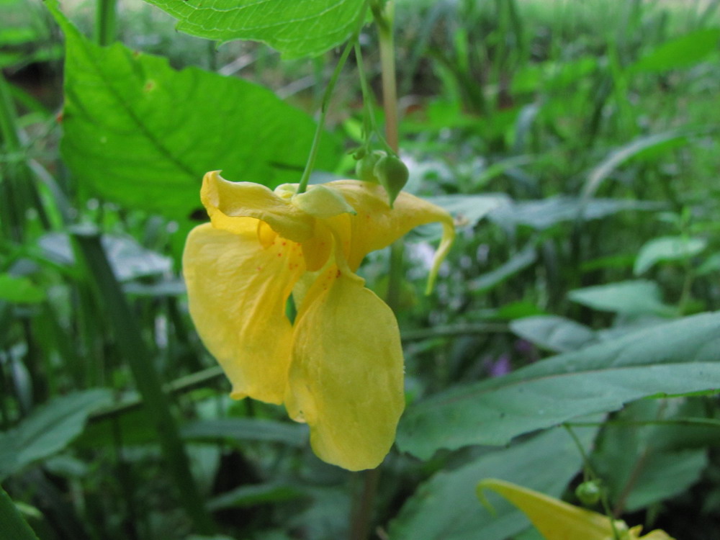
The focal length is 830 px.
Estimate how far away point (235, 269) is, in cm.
9.2
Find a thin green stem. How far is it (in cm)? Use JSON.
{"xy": [368, 103], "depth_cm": 9.0}
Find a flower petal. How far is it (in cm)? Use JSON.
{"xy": [347, 371], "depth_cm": 8.4}
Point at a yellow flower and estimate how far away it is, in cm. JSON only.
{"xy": [325, 297], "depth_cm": 8.9}
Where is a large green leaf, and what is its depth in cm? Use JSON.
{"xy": [623, 298], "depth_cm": 16.8}
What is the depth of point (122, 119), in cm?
12.0
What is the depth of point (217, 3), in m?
0.08
